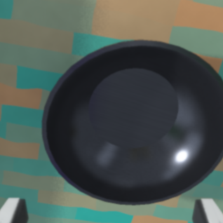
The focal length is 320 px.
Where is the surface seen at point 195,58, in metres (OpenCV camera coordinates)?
(0.048, -0.030, 0.185)

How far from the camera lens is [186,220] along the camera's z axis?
0.299 m

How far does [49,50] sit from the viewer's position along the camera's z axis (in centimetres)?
21.9

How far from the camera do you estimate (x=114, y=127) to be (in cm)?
24.5

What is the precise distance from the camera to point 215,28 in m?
0.215

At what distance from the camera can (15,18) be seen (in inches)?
8.23

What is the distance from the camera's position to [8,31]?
0.698 ft

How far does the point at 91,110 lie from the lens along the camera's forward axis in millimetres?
237

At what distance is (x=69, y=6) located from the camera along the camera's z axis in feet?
0.677

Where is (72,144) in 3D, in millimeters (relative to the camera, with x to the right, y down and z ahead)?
(-29, 24, 235)

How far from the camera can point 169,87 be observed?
0.230 meters
